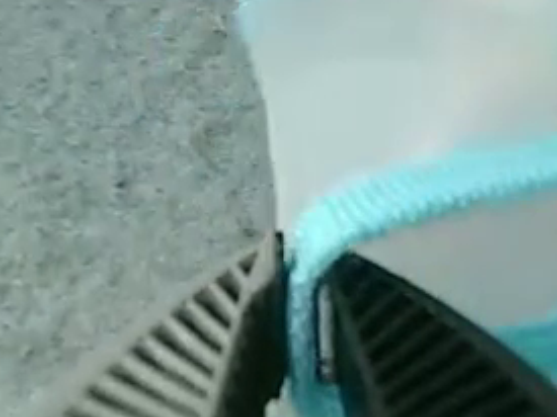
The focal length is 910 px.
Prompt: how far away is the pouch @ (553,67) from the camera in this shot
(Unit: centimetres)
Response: Approximately 23.0 cm.

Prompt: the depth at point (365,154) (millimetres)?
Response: About 236 mm from the camera.

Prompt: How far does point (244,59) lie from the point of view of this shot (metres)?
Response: About 0.281 m from the camera.

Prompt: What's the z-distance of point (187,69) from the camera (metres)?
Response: Close to 0.286 m.

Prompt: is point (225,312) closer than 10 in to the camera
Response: yes

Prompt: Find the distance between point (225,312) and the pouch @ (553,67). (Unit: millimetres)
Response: Roughly 150 mm in a straight line.

